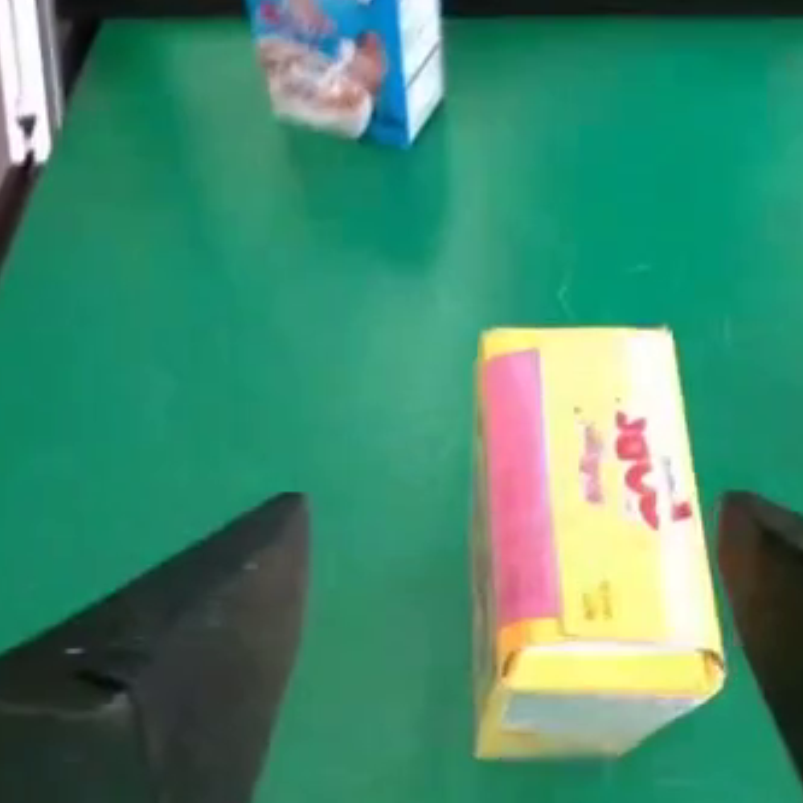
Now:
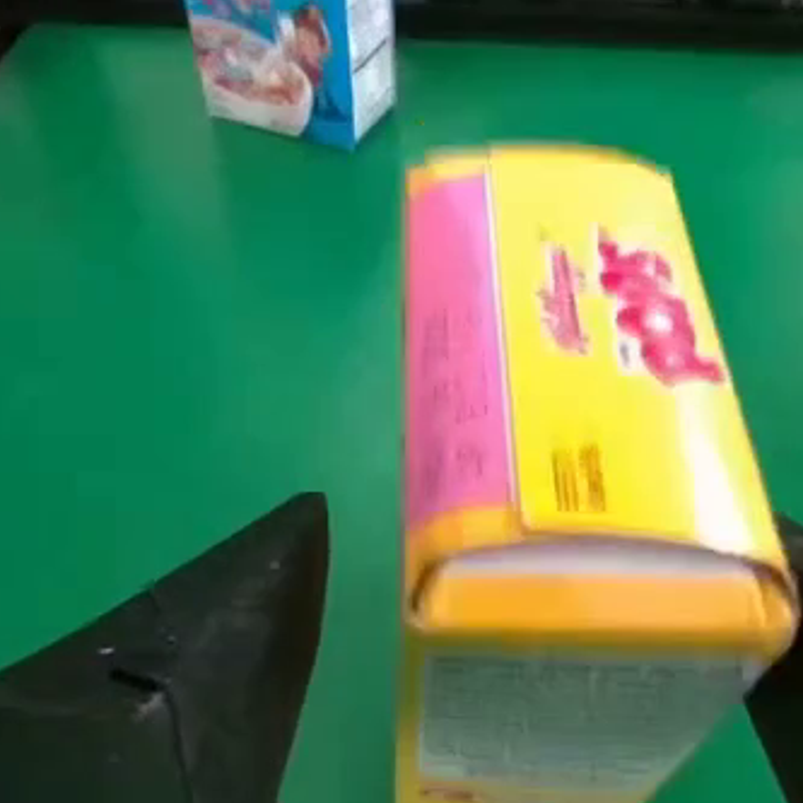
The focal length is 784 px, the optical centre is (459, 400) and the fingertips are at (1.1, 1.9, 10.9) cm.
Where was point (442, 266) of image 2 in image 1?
[510, 434]
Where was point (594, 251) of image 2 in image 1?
[612, 421]
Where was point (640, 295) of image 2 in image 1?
[641, 456]
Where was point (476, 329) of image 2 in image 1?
[535, 490]
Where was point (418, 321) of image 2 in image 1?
[494, 473]
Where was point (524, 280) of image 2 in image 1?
[566, 451]
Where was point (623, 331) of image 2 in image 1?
[628, 488]
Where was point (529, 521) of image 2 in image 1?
[569, 630]
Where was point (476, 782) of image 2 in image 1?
[537, 731]
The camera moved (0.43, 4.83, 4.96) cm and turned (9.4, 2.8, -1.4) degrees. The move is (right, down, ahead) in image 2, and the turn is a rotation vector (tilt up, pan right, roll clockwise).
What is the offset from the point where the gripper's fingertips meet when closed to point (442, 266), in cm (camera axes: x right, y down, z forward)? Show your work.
Same point in image 1: (510, 434)
Lens distortion: small
Without the rotation = (510, 434) rotated by (-9.4, -2.8, 1.4) degrees = (470, 566)
Disparity in y = 566 - 266 = 300 px
Pixels from centre = 566 - 400 = 166 px
Depth = (focal length * move down - pixels from centre * move ahead) / disparity = (784 * 4.83 - 166 * 4.96) / 300 = (3786.72 - 823.36) / 300 = 2963.36 / 300 = 9.9 cm
Right of the camera = (x - centre x) * depth / focal length = (442 - 459) * 9.9 / 784 = -0.2 cm
Down from the camera = (y - centre y) * depth / focal length = (266 - 400) * 9.9 / 784 = -1.7 cm
From the fingertips = (right, down, depth) - fingertips = (-0.2, -1.7, 9.9) - (1.1, 1.9, 10.9) = (-1.3, -3.6, -1.0) cm
Between the fingers? no
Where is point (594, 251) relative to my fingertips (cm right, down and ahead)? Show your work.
Same point in image 1: (612, 421)
Lens distortion: small
Without the rotation = (612, 421) rotated by (-9.4, -2.8, 1.4) degrees = (573, 554)
Disparity in y = 554 - 251 = 303 px
Pixels from centre = 554 - 400 = 154 px
Depth = (focal length * move down - pixels from centre * move ahead) / disparity = (784 * 4.83 - 154 * 4.96) / 303 = (3786.72 - 763.84) / 303 = 3022.88 / 303 = 10.0 cm
Right of the camera = (x - centre x) * depth / focal length = (594 - 459) * 10.0 / 784 = 1.7 cm
Down from the camera = (y - centre y) * depth / focal length = (251 - 400) * 10.0 / 784 = -1.9 cm
From the fingertips = (right, down, depth) - fingertips = (1.7, -1.9, 10.0) - (1.1, 1.9, 10.9) = (0.6, -3.8, -0.9) cm
Between the fingers? no
